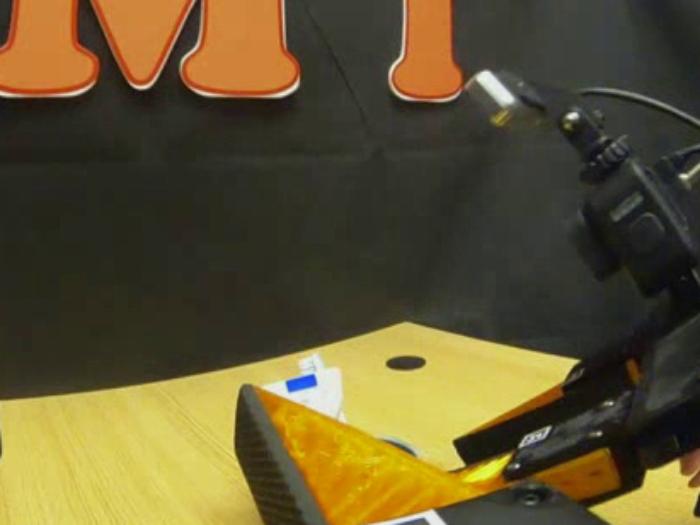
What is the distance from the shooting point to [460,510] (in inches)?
3.63

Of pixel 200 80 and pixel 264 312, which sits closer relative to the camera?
pixel 200 80

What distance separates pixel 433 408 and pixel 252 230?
0.339 metres

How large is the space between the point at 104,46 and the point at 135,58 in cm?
3.7

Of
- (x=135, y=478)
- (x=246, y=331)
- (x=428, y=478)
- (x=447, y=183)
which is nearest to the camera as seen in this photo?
(x=428, y=478)

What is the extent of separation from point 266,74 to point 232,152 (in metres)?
0.117

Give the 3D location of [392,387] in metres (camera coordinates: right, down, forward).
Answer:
(0.066, 0.181, 0.698)

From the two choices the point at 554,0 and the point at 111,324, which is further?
the point at 554,0

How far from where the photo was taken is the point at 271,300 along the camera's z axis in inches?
28.71

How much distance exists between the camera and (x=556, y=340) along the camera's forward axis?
1004mm

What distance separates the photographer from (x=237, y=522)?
417 mm

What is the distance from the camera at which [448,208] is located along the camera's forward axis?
0.907 metres

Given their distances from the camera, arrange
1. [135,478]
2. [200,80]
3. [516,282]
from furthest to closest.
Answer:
[516,282] > [200,80] > [135,478]

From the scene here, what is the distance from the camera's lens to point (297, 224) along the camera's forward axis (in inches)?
28.05

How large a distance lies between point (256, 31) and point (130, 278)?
0.367 meters

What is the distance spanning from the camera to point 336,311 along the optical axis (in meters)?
0.806

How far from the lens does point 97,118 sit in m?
0.502

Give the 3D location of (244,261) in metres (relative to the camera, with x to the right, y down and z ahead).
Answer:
(-0.133, -0.001, 0.683)

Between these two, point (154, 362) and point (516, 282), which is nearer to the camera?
point (154, 362)

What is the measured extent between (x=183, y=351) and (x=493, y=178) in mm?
632

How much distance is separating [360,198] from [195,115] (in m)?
0.285

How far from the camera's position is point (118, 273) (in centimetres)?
57.8

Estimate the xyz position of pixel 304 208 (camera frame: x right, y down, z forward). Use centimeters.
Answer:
(-6.0, -7.9, 71.2)
